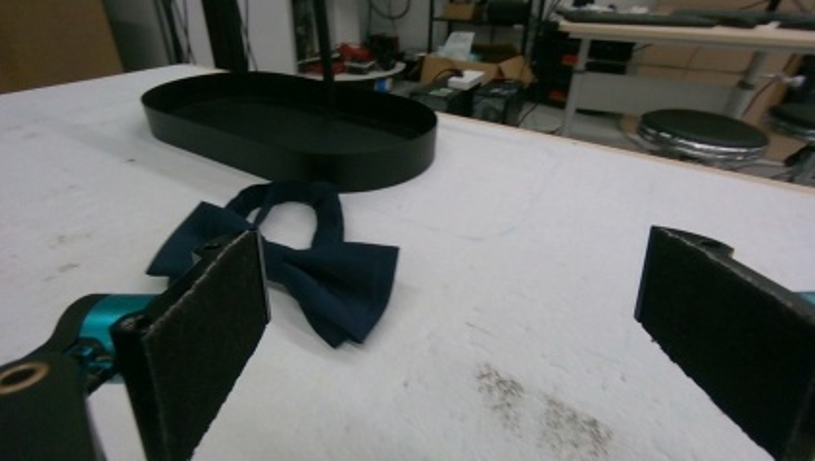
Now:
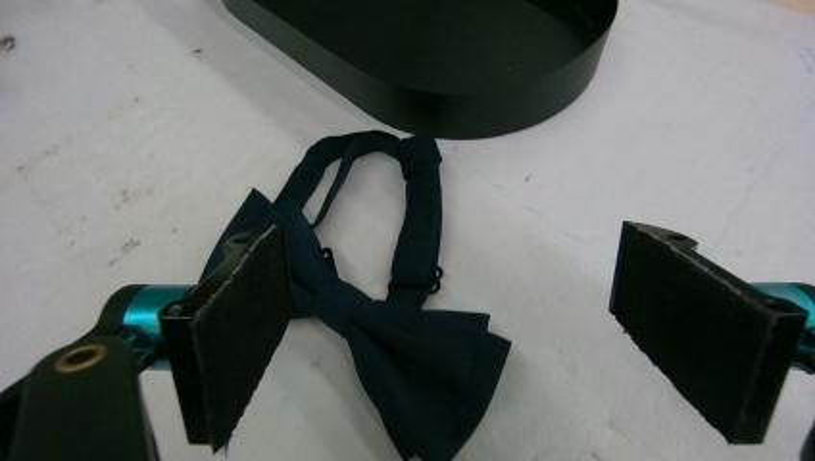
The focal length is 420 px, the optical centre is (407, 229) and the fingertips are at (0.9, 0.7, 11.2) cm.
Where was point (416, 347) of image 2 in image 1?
[336, 263]
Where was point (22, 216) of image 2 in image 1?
out of view
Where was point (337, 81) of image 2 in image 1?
[253, 165]
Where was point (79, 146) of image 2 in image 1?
[10, 215]
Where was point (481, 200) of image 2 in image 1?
[370, 219]
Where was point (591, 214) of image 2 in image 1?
[444, 217]
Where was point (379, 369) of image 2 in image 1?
[309, 288]
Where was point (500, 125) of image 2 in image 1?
[377, 180]
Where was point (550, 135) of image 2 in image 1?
[411, 187]
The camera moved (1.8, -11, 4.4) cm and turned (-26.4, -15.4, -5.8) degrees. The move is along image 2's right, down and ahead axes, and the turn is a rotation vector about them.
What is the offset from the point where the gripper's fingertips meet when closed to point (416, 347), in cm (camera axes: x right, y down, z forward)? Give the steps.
In image 1: (336, 263)
Lens distortion: small
Corrected for the turn = (336, 263) rotated by (26.4, 15.4, 5.8) degrees = (458, 59)
Parallax in y = 59 - 347 = -288 px
Pixels from centre = 59 - 229 = -170 px
Depth = (focal length * move down - pixels from centre * move ahead) / parallax = (420 * (-11) - (-170) * 4.4) / (-288) = (-4620 - (-748)) / (-288) = -3872 / (-288) = 13.4 cm
Right of the camera = (x - centre x) * depth / focal length = (416 - 407) * 13.4 / 420 = 0.3 cm
Down from the camera = (y - centre y) * depth / focal length = (347 - 229) * 13.4 / 420 = 3.8 cm
From the fingertips = (right, down, depth) - fingertips = (0.3, 3.8, 13.4) - (0.9, 0.7, 11.2) = (-0.6, 3.1, 2.2) cm
Would closing now pinch that exact spot? no
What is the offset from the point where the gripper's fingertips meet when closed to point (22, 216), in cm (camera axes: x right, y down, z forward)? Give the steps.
In image 1: out of view, so can't triangulate
Estimated depth: about 21.0 cm
Right of the camera: about -19.5 cm
Down from the camera: about -0.7 cm
From the fingertips = (right, down, depth) - fingertips = (-19.5, -0.7, 21.0) - (0.9, 0.7, 11.2) = (-20.4, -1.4, 9.8) cm
Would closing now pinch that exact spot? no
